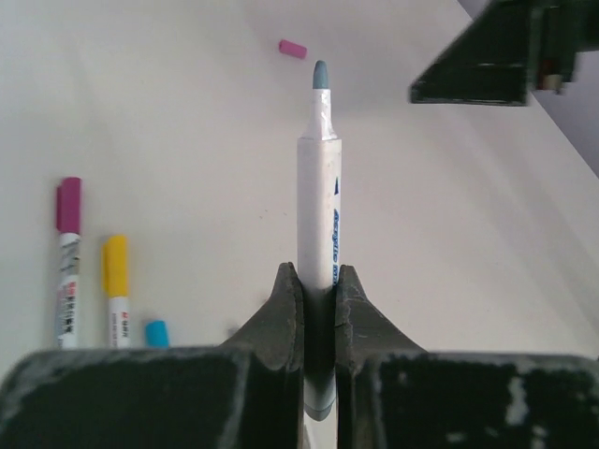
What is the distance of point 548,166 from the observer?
1.905 feet

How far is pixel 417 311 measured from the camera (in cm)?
34.4

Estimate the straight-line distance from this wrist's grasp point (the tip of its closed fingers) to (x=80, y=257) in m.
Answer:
0.182

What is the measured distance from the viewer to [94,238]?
26.8cm

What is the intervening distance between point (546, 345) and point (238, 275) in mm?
321

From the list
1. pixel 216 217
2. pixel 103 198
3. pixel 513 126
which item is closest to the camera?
pixel 103 198

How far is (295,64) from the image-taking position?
44.8cm

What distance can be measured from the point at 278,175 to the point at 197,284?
12.6 cm

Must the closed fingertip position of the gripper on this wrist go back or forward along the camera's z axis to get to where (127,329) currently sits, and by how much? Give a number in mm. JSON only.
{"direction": "forward", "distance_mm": 97}

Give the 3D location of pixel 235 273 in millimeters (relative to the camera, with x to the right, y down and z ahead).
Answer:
(-46, 36, 295)

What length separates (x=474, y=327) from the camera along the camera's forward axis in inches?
14.20

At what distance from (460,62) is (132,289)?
0.835 ft

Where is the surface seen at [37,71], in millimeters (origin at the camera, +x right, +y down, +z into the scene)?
(-194, -114, 313)

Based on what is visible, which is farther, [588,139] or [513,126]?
[588,139]

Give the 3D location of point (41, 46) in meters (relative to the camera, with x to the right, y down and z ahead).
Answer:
(-0.200, -0.139, 0.326)

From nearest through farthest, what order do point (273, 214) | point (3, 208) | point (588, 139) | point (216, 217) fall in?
point (3, 208), point (216, 217), point (273, 214), point (588, 139)

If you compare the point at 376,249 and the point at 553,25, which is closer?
the point at 553,25

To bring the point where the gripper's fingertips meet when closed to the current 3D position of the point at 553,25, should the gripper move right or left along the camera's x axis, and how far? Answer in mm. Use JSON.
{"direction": "right", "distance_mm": 139}

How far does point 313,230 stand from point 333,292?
0.73 inches

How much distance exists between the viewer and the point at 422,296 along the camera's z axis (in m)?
0.355

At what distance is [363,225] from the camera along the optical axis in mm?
368

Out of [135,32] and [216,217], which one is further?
[135,32]

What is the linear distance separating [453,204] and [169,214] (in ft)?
0.987

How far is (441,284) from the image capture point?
1.219ft

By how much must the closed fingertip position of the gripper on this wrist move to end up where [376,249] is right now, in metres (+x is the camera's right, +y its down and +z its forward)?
(0.061, 0.004, 0.211)

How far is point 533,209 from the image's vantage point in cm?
50.4

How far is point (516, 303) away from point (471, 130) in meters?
0.251
